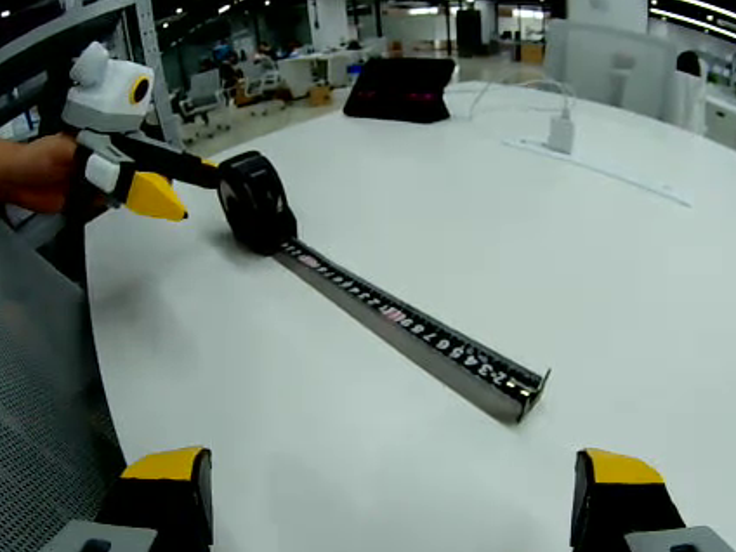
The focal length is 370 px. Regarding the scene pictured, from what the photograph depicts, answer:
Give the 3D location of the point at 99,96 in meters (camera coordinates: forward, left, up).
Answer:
(0.209, 0.218, 0.140)

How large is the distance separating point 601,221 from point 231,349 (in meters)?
0.327

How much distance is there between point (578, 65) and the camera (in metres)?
0.865

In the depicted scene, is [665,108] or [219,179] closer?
[219,179]

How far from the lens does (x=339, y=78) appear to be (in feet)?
14.709

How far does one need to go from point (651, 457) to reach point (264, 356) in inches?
9.05

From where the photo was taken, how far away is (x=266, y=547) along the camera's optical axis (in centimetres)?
12.7

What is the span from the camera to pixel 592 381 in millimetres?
170

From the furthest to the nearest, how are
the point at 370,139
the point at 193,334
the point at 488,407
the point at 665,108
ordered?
the point at 665,108, the point at 370,139, the point at 193,334, the point at 488,407

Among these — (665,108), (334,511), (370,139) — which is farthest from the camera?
(665,108)

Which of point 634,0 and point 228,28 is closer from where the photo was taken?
point 634,0

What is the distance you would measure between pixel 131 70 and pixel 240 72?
5.585 metres

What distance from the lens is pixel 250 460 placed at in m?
0.164

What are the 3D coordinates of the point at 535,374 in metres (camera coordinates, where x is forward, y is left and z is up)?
(0.173, -0.086, -0.052)

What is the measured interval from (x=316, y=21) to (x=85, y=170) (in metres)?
6.067

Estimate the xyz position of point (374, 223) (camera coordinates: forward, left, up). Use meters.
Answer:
(0.344, -0.005, 0.050)

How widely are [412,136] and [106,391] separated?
535 millimetres

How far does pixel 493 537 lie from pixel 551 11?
606.4 cm

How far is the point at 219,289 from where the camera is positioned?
29.7 cm

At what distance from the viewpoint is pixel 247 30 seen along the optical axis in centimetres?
473.4

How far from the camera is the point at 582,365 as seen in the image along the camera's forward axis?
180mm

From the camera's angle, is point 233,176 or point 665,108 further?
point 665,108

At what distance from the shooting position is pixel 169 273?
334mm
